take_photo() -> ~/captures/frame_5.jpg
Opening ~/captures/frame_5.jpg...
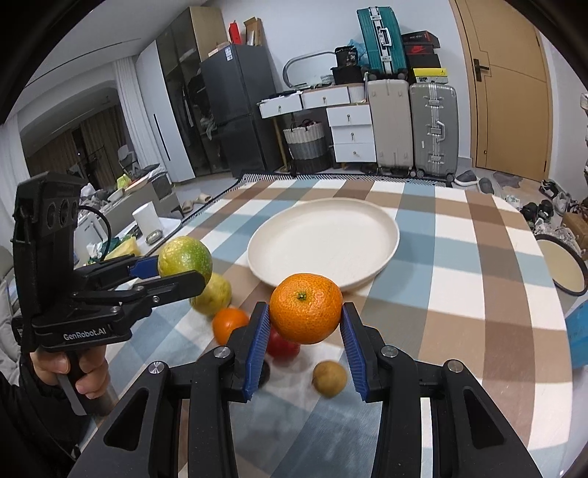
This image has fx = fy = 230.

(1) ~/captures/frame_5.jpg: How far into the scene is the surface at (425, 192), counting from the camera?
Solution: 0.378 m.
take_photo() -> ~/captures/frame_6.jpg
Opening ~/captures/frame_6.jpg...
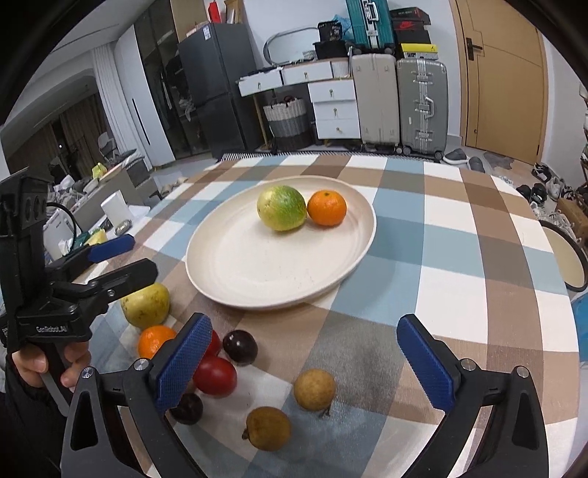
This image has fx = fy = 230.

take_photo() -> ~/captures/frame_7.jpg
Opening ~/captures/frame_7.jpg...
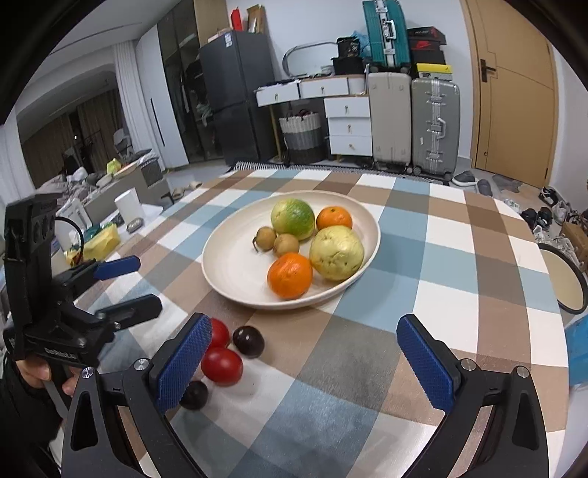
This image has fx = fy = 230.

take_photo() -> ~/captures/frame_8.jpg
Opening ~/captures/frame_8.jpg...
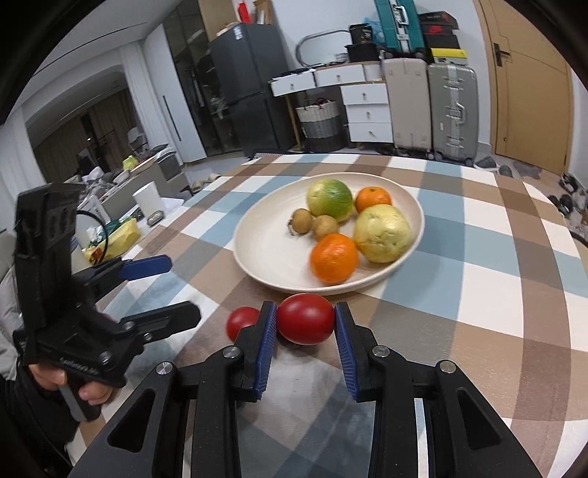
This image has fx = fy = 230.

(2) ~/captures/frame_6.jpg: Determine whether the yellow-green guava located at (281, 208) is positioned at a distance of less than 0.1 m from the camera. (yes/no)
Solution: No.
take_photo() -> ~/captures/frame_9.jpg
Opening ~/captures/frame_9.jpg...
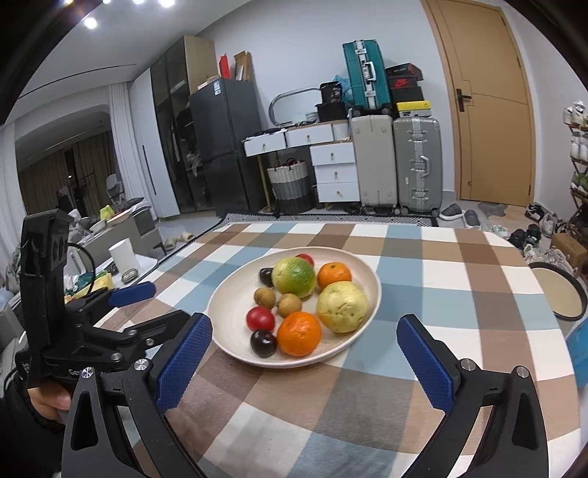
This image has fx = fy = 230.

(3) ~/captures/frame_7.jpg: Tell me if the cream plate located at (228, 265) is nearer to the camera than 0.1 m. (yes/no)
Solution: No.
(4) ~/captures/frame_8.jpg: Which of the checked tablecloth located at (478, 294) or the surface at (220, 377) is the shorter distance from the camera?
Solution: The surface at (220, 377).
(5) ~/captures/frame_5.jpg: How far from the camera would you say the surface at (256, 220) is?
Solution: 0.416 m.
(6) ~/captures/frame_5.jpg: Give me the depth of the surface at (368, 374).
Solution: 0.070 m.
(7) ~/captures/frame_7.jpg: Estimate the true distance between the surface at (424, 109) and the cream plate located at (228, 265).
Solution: 1.575 m.
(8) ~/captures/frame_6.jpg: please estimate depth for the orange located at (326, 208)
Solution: 0.218 m.
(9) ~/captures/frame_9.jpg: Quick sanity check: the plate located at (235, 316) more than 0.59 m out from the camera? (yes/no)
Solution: No.
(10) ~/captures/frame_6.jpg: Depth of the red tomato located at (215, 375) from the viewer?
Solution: 0.121 m.
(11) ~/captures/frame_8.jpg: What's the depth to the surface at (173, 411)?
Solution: 0.053 m.
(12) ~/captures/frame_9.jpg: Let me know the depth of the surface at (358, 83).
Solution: 1.263 m.
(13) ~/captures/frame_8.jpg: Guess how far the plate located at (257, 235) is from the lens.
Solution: 0.259 m.
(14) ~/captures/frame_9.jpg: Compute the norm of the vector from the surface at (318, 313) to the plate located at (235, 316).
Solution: 0.115 m.
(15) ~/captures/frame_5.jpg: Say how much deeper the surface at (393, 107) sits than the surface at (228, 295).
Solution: 1.021 m.
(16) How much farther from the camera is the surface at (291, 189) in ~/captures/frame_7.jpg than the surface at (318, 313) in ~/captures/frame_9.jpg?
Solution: 0.195 m.
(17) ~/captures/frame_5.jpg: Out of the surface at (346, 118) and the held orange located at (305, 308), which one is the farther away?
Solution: The surface at (346, 118).
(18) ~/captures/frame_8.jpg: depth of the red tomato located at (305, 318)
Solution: 0.111 m.
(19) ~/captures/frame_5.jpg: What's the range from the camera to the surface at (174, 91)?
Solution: 1.928 m.
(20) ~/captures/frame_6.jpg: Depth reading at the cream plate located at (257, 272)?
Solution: 0.211 m.
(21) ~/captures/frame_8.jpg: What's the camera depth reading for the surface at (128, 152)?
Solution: 2.968 m.
